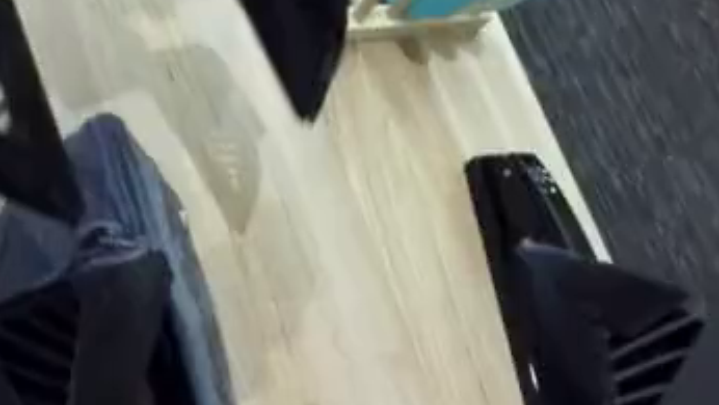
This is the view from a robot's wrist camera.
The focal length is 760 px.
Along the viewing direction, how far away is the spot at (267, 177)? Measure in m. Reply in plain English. Around 0.394 m.
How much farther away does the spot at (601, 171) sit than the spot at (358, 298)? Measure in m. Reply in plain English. Something like 1.598 m.
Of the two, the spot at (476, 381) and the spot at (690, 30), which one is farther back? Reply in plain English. The farther one is the spot at (690, 30).
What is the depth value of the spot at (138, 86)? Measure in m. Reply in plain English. Estimated at 0.378 m.
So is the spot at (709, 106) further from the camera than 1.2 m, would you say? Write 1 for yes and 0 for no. 1
